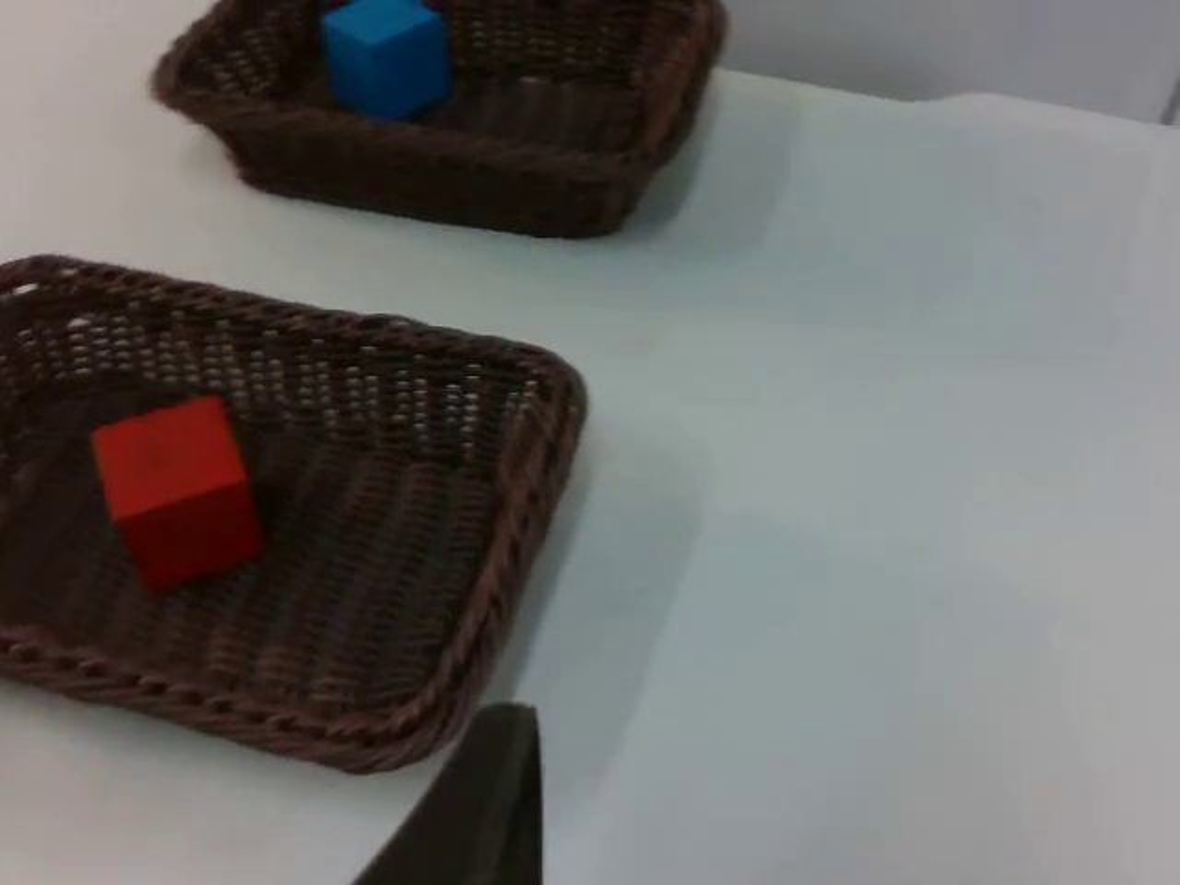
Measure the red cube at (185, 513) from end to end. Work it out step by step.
Physical size: about 6.7 cm
Endpoints: (152, 414), (205, 573)
Size in the image = sqrt((205 - 152)^2 + (573 - 414)^2) = 168 px
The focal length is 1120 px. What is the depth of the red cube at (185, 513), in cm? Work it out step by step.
Distance = focal length * physical size / size in the image = 1120 * 6.7 / 168 = 44.7 cm
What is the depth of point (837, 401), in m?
0.537
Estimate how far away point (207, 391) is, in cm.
51.9
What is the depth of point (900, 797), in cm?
40.5
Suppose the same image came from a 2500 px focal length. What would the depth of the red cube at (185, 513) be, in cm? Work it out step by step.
Distance = focal length * physical size / size in the image = 2500 * 6.7 / 168 = 99.7 cm
